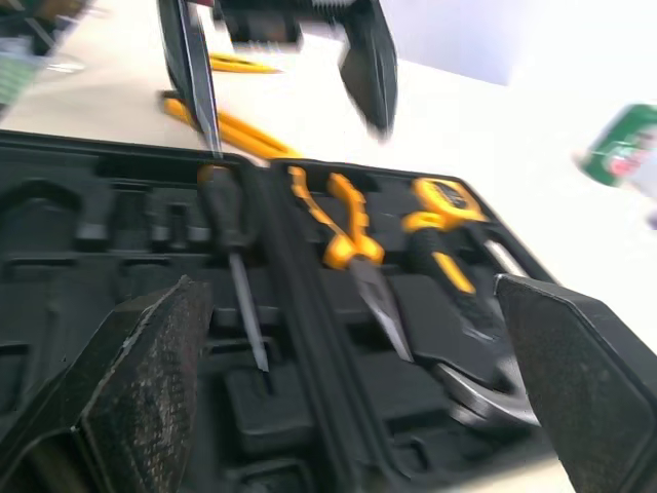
pixel <308, 352> camera distance ... 0.178 metres
depth reading for pixel <205, 457> ... 0.147 metres
depth of pixel <326, 270> ... 0.222 metres
lens-to-pixel <387, 260> distance ... 0.264 metres
spatial distance pixel <120, 430> to pixel <308, 352> ... 0.126 metres
distance camera to pixel <120, 430> ... 0.056 metres
pixel <205, 457>–pixel <326, 270> distance ... 0.108 metres
